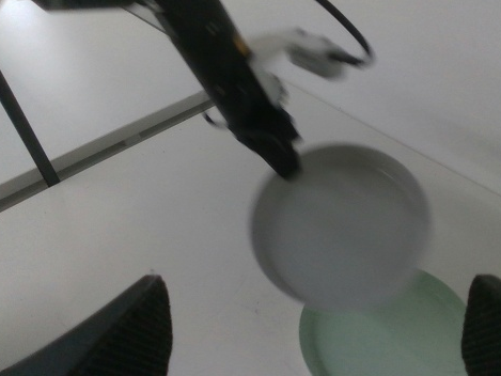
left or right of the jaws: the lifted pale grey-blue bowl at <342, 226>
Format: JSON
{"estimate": "right"}
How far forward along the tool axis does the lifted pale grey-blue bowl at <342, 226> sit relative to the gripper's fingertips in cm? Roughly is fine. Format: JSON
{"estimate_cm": 30}
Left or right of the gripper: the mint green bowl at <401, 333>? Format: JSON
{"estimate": "right"}
